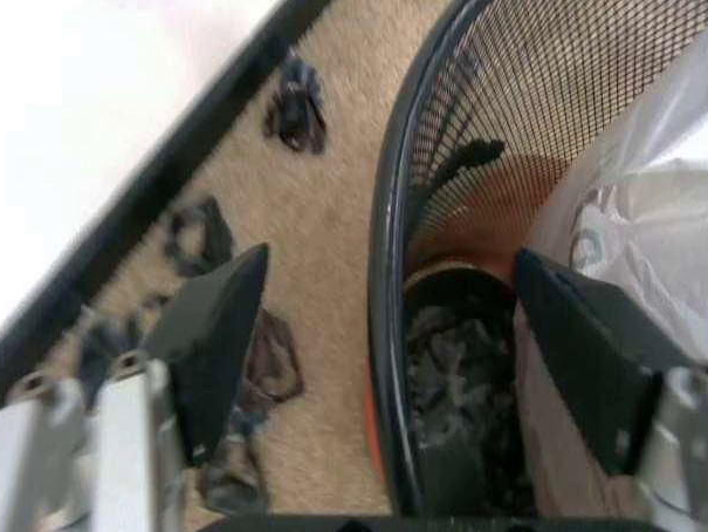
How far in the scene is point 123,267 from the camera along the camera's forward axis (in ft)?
1.12

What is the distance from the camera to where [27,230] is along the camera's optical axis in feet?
0.83

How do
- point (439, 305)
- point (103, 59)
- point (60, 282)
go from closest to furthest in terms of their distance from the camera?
point (103, 59) < point (60, 282) < point (439, 305)

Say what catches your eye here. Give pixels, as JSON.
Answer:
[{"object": "trash bin", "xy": [549, 76]}, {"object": "garbage bag", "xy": [666, 217]}]

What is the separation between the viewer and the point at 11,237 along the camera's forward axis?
24.5 centimetres

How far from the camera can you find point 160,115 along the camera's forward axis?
0.30 metres

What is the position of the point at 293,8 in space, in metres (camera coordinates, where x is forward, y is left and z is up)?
(0.376, 0.060, 0.191)

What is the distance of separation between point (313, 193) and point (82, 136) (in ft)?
0.63

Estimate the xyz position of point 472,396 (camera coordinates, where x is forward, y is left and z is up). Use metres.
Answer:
(0.353, -0.111, -0.091)

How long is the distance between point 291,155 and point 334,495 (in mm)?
245

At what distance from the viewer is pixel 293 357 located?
344 mm

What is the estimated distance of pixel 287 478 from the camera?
32.1 centimetres

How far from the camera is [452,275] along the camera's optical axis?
1.206 ft

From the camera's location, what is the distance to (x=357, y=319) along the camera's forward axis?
0.36m

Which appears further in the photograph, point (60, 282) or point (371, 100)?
point (371, 100)

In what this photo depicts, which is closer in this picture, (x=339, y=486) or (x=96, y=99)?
(x=96, y=99)

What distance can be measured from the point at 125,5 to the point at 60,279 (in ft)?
0.55

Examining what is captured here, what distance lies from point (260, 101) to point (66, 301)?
0.22m
